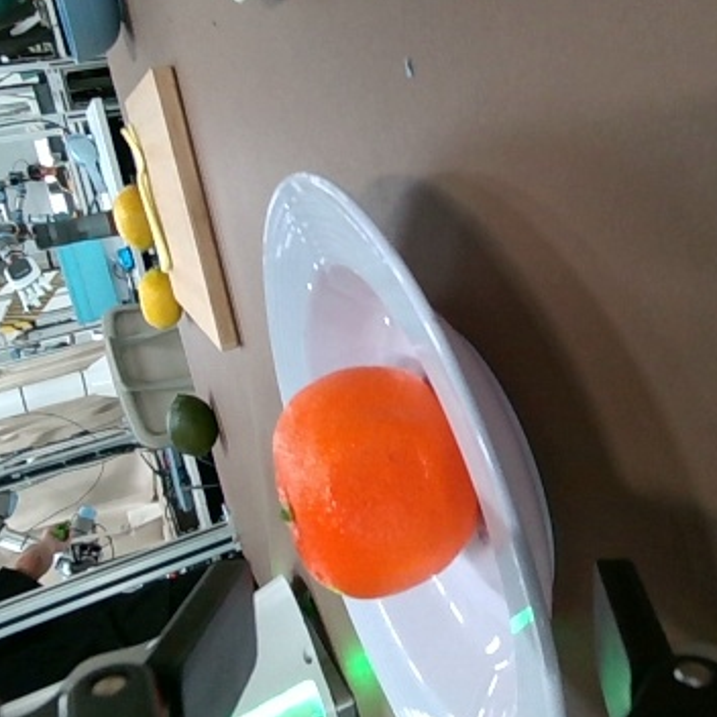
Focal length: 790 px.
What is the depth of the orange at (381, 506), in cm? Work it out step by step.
Physical size ~ 7.3 cm
Edge pixels: (330, 373), (413, 587)
Size in pixels = sqrt((413 - 330)**2 + (587 - 373)**2) = 230 px
Distance from the camera = focal length * physical size / size in pixels = 790 * 7.3 / 230 = 25.1 cm
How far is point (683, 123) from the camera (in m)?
0.141
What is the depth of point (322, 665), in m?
0.656
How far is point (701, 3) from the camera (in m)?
0.129
